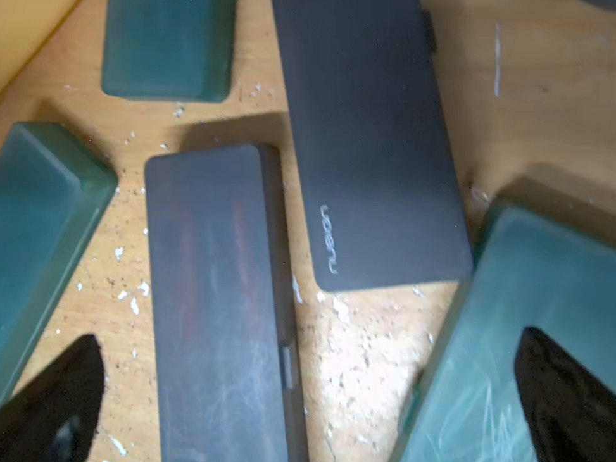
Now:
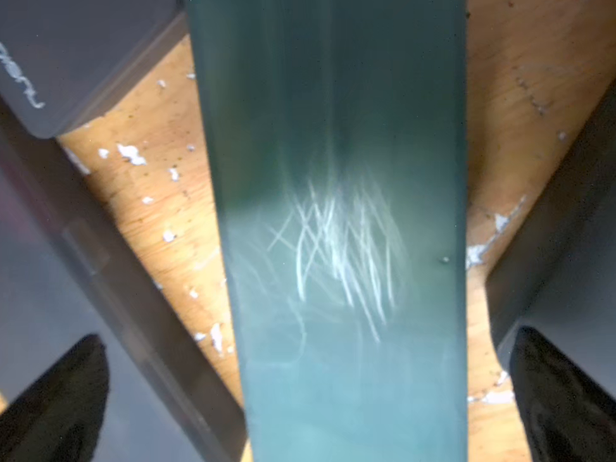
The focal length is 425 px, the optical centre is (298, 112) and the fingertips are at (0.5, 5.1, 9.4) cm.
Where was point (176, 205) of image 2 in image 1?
[355, 364]
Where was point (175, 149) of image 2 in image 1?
[376, 327]
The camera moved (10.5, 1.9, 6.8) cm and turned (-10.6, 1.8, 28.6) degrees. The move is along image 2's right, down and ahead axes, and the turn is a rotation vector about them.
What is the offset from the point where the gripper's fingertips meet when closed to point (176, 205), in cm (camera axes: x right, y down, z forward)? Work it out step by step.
Match in image 1: (355, 364)
Lens distortion: small
Corrected for the turn = (355, 364) rotated by (10.6, -1.8, -28.6) degrees = (424, 220)
Shift in x = 424 - 176 = 248 px
Pixels from centre = 424 - 298 = 126 px
Depth = (focal length × move right - pixels from centre × move ahead) / shift = (425 × 10.5 - 126 × 6.8) / 248 = (4462.5 - 856.8) / 248 = 3605.7 / 248 = 14.5 cm
Right of the camera ≈ -4.2 cm
Down from the camera ≈ 3.0 cm
From the fingertips = (right, down, depth) - fingertips = (-4.2, 3.0, 14.5) - (0.5, 5.1, 9.4) = (-4.7, -2.1, 5.1) cm
If I closed now, would that point be between the fingertips? no
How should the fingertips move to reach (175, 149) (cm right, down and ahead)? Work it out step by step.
Match in image 1: (376, 327)
Lens distortion: small
Corrected for the turn = (376, 327) rotated by (10.6, -1.8, -28.6) degrees = (427, 183)
Shift in x = 427 - 175 = 252 px
Pixels from centre = 427 - 298 = 129 px
Depth = (focal length × move right - pixels from centre × move ahead) / shift = (425 × 10.5 - 129 × 6.8) / 252 = (4462.5 - 877.2) / 252 = 3585.3 / 252 = 14.2 cm
Right of the camera = (x - centre x) × depth / focal length = (175 - 298) × 14.2 / 425 = -4.1 cm
Down from the camera = (y - centre y) × depth / focal length = (149 - 112) × 14.2 / 425 = 1.2 cm
From the fingertips = (right, down, depth) - fingertips = (-4.1, 1.2, 14.2) - (0.5, 5.1, 9.4) = (-4.6, -3.9, 4.8) cm
If I closed now, would that point be between the fingertips? no
